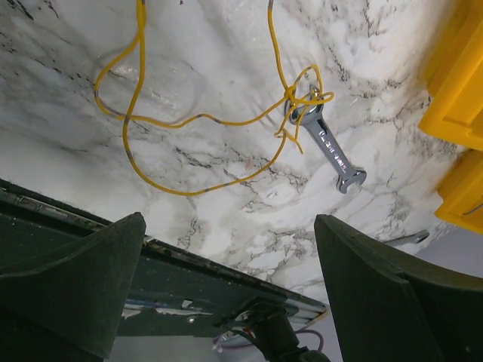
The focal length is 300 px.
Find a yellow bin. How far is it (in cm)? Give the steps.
Location: (453, 72)
Edge pixels: (451, 16), (451, 141)
Size in pixels = 141 - 16 = 125 px
Actual size ~ 7.8 cm
Distance from the camera = focal length * actual size / size in pixels = 300 * 7.8 / 125 = 18.7 cm
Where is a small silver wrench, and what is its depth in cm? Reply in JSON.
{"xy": [312, 121], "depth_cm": 19.1}
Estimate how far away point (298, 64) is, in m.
0.158
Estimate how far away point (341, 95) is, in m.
0.190
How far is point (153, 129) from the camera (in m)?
0.151
